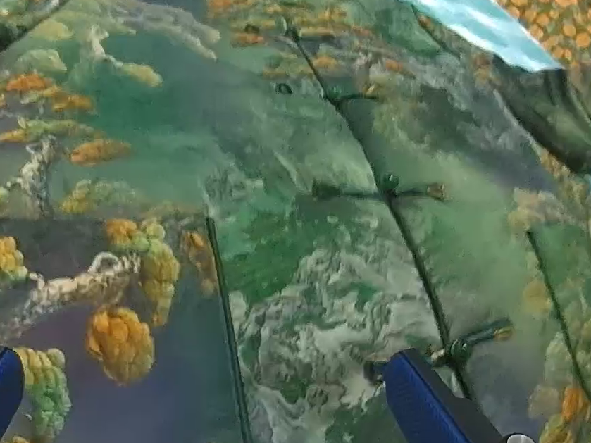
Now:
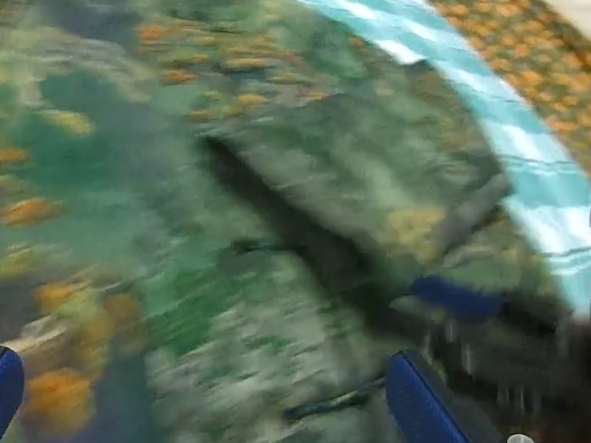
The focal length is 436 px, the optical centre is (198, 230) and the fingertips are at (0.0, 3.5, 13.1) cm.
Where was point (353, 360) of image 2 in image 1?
[446, 314]
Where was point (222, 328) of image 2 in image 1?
[303, 273]
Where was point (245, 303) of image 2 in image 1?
[328, 248]
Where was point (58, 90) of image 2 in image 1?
[125, 47]
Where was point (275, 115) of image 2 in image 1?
[351, 77]
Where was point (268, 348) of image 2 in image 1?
[355, 296]
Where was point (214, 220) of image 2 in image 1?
[293, 166]
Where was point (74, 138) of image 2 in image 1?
[143, 88]
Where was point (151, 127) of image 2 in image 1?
[225, 81]
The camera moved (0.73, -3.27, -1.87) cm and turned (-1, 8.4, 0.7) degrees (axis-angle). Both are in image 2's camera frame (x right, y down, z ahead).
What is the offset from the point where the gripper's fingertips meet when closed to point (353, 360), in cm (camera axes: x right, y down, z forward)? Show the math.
In image 1: (446, 314)
Lens distortion: significant, but it mostly cancels in the depth
Without the rotation = (446, 314) rotated by (1, -8.4, -0.7) degrees = (368, 298)
Shift in y = 298 - 360 = -62 px
Pixels from centre = 298 - 230 = 68 px
Depth = (focal length * move down - pixels from centre * move ahead) / shift = (436 * (-3.27) - 68 * (-1.87)) / (-62) = (-1425.72 - (-127.16)) / (-62) = -1298.56 / (-62) = 20.9 cm
Right of the camera ≈ 8.1 cm
Down from the camera ≈ 6.8 cm
Offset = (right, down, depth) - fingertips = (8.1, 6.8, 20.9) - (0.0, 3.5, 13.1) = (8.1, 3.3, 7.8) cm
Would the fingertips close on that exact spot? no
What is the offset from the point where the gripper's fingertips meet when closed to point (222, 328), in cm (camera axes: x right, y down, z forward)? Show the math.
In image 1: (303, 273)
Lens distortion: small
Without the rotation = (303, 273) rotated by (1, -8.4, -0.7) degrees = (238, 264)
Shift in y = 264 - 328 = -64 px
Pixels from centre = 264 - 230 = 34 px
Depth = (focal length * move down - pixels from centre * move ahead) / shift = (436 * (-3.27) - 34 * (-1.87)) / (-64) = (-1425.72 - (-63.58)) / (-64) = -1362.14 / (-64) = 21.3 cm
Right of the camera = (x - centre x) * depth / focal length = (222 - 198) * 21.3 / 436 = 1.2 cm
Down from the camera = (y - centre y) * depth / focal length = (328 - 230) * 21.3 / 436 = 4.8 cm
Offset = (right, down, depth) - fingertips = (1.2, 4.8, 21.3) - (0.0, 3.5, 13.1) = (1.2, 1.3, 8.2) cm
Would the fingertips close on that exact spot? no
